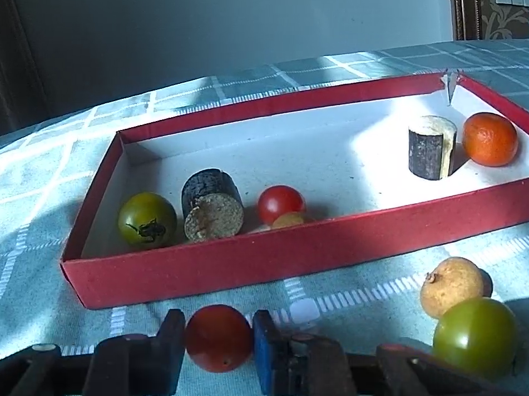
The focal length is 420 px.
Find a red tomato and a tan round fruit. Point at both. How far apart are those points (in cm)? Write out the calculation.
Red tomato: pixel (218, 331), depth ≈ 13.6 cm
Tan round fruit: pixel (455, 281), depth ≈ 14.8 cm
Difference in the image plane ≈ 9.7 cm
Depth difference = 14.8 - 13.6 = 1.2 cm
Distance = √(difference in the image plane² + depth difference²) = √(9.7² + 1.2²) = 9.8 cm
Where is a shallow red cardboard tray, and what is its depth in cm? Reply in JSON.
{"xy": [193, 268], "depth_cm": 19.5}
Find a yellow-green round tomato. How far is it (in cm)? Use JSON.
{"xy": [474, 336], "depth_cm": 12.2}
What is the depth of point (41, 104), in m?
1.204
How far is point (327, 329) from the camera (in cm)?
17.3
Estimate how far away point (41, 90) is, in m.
1.187
